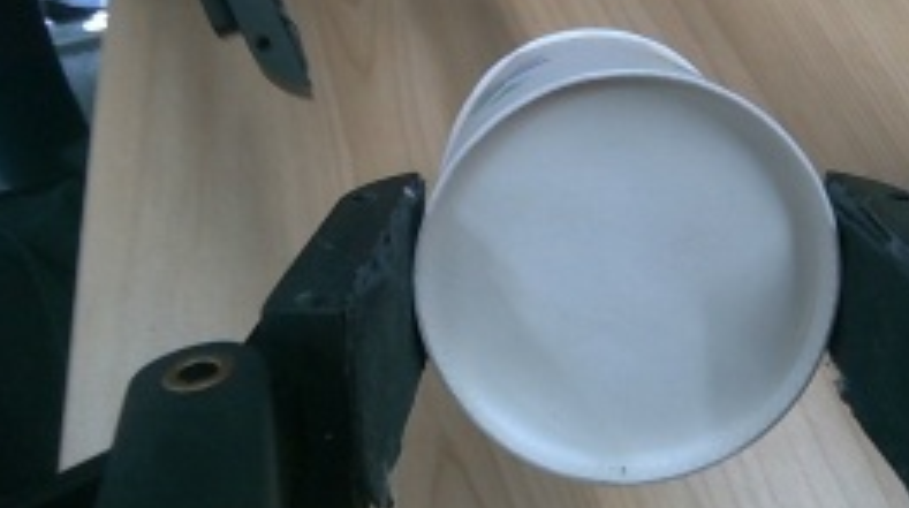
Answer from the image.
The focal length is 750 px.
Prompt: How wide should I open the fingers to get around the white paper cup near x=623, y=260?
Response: 4.9 cm

